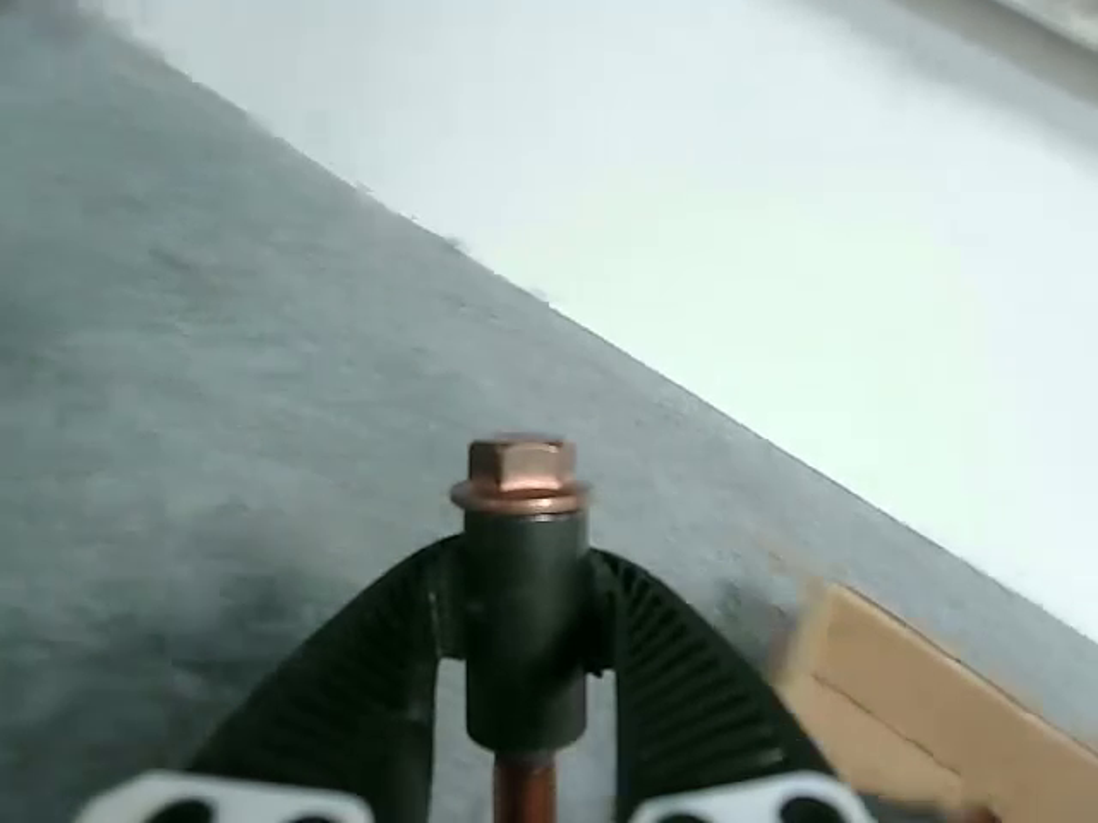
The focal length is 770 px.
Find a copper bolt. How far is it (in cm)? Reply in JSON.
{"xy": [520, 472], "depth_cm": 11.3}
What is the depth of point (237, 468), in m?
0.261
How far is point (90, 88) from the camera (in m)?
0.439
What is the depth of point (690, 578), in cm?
31.7
